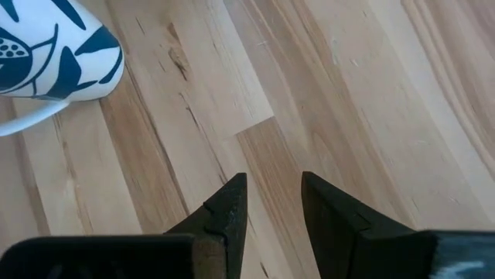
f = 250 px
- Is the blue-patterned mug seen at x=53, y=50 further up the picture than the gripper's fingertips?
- Yes
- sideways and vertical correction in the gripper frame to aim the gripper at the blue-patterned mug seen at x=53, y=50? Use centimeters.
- Left by 12.7 centimetres, up by 5.3 centimetres
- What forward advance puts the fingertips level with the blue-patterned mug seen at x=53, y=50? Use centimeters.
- About 5.9 centimetres
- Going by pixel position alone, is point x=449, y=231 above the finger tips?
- No
